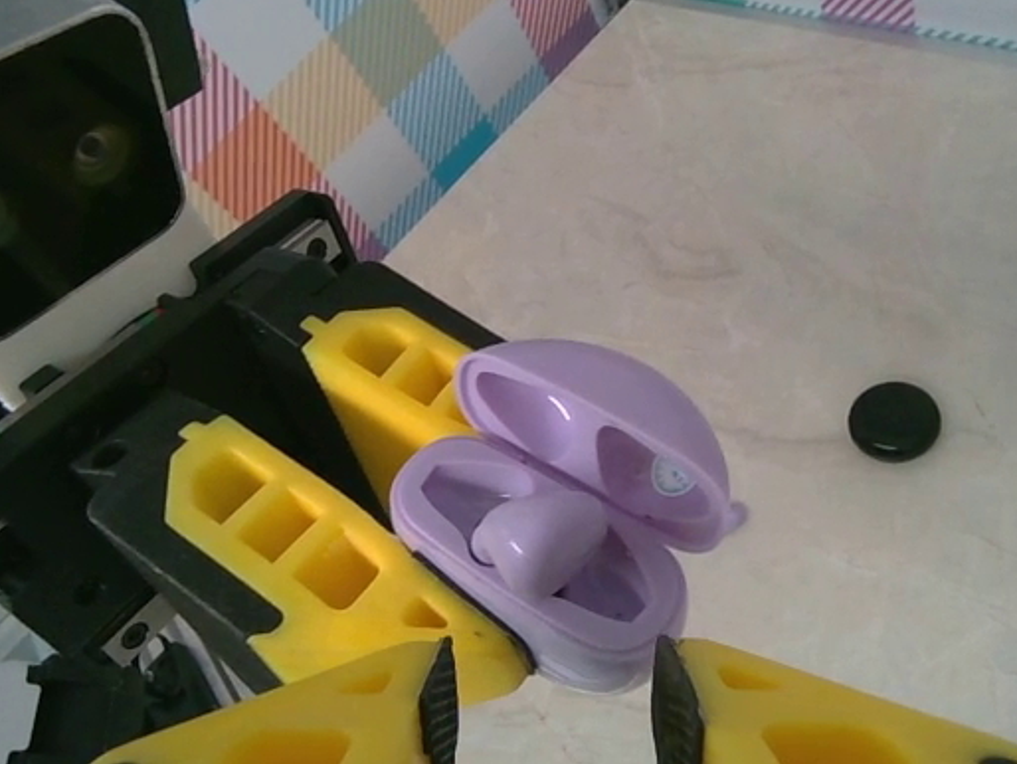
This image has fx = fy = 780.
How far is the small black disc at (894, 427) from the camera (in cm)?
45.8
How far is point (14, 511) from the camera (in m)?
0.127
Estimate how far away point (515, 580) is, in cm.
10.0
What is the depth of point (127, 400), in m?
0.134
